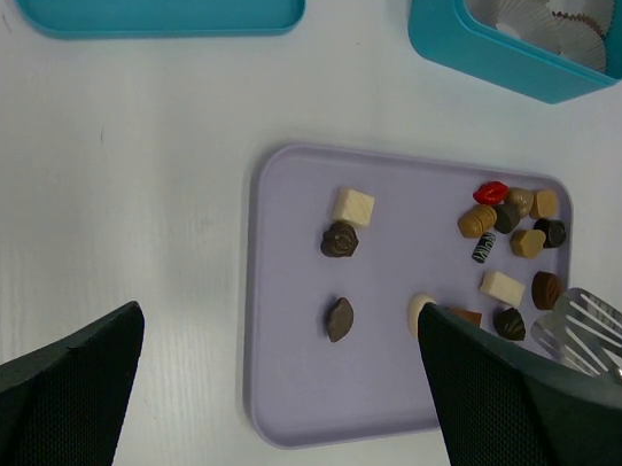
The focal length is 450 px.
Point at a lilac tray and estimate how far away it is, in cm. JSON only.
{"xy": [316, 391], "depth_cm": 34.0}
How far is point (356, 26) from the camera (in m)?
0.343
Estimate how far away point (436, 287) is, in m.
0.375
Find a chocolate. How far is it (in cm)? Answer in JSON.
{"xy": [339, 239], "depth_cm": 32.5}
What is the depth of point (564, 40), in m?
0.379
